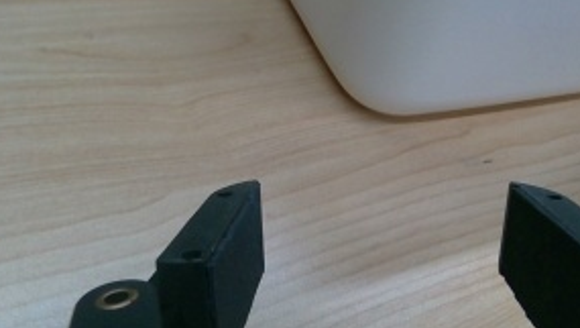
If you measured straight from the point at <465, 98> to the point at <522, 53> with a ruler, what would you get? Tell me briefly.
My estimate is 3.3 centimeters.
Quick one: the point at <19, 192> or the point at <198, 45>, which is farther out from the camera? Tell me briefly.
I'd go with the point at <198, 45>.
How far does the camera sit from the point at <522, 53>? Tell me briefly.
The camera is 20.1 centimeters from the point at <522, 53>.
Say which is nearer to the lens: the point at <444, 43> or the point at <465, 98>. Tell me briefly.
The point at <444, 43> sits closer.
